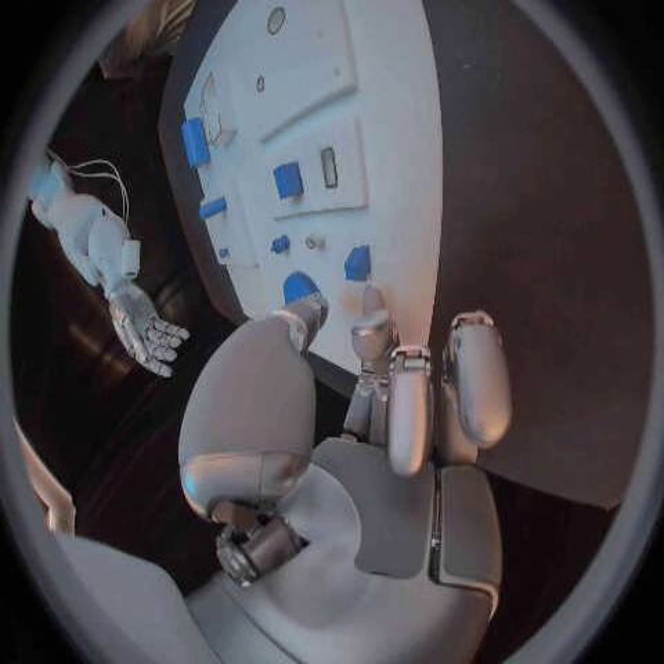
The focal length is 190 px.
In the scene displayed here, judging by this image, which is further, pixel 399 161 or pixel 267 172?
pixel 267 172

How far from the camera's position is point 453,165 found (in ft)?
0.265

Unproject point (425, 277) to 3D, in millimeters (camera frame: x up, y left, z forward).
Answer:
(33, -67, 130)

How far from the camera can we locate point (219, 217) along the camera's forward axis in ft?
0.817

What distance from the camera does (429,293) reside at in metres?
0.134

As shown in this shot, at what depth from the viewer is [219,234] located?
0.276m

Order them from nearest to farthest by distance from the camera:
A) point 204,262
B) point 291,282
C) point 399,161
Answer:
point 399,161
point 291,282
point 204,262

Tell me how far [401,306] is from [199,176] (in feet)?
1.248

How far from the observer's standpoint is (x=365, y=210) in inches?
5.15

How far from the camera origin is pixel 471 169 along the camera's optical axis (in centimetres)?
7.6

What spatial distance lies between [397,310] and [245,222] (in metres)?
0.217

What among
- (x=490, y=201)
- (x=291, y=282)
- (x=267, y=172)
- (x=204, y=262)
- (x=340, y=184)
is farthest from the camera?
(x=204, y=262)

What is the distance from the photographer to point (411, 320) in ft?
0.514

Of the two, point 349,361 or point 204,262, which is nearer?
point 349,361

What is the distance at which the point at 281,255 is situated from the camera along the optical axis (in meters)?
0.221

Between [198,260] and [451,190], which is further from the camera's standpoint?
[198,260]

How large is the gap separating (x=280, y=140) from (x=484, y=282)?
7.60 inches

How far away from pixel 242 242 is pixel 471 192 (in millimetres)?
273

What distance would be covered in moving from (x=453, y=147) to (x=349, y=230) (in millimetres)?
94

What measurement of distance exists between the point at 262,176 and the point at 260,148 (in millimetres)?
25

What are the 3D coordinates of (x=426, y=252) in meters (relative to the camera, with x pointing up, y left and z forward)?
(0.045, -0.064, 0.120)

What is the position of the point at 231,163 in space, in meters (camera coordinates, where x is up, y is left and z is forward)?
(0.174, 0.135, 0.185)

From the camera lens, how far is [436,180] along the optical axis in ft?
0.300
